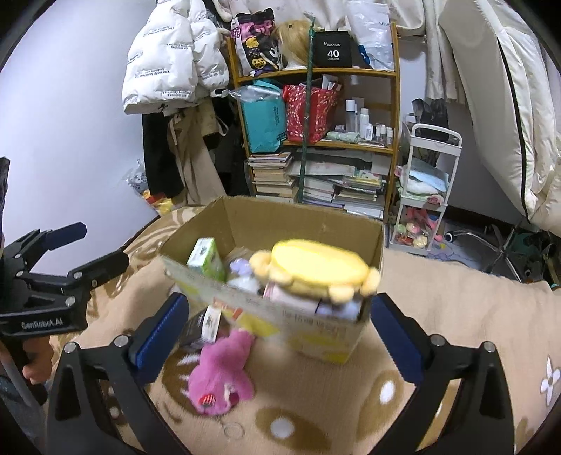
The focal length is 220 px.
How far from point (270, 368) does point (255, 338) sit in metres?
0.047

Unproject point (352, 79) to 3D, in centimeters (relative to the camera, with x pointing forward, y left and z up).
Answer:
(83.9, -36.2, 76.7)

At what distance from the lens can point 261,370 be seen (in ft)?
0.724

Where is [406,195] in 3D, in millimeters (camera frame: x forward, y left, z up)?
(694, -466, 139)

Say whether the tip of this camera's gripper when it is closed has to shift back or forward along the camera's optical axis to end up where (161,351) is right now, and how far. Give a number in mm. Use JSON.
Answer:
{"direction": "back", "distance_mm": 59}

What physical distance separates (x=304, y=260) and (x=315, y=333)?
0.072 metres

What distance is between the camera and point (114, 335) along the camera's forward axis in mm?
249

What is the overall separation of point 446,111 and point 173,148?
1138mm

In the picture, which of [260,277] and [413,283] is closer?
[260,277]

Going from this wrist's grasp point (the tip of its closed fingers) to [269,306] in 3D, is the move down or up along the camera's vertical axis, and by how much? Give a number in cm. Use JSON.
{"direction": "down", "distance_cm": 2.7}

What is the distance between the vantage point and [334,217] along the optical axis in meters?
0.269

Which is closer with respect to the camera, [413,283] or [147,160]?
[413,283]

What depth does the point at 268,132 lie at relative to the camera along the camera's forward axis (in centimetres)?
85.6

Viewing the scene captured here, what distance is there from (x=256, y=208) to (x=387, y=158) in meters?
0.775

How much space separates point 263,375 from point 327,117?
2.994 feet

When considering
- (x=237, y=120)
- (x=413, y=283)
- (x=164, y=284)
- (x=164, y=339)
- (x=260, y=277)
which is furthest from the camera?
(x=237, y=120)

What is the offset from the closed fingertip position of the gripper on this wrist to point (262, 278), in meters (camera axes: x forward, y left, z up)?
(0.063, 0.017, -0.005)

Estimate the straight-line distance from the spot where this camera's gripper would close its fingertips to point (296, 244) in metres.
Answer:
0.059

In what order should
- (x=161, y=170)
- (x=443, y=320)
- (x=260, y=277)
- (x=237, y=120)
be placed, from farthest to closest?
(x=237, y=120), (x=161, y=170), (x=443, y=320), (x=260, y=277)

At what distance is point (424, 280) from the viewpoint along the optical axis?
0.958ft

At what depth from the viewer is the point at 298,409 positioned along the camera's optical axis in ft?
0.589

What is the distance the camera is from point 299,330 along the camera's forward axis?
18.8 cm

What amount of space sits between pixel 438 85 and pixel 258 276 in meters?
1.055

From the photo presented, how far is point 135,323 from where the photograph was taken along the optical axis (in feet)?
0.884

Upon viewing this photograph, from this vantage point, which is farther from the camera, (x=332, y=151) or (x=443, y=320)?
(x=332, y=151)

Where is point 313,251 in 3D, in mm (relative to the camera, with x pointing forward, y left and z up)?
(170, -26, -15)

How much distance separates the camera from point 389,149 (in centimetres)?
74.7
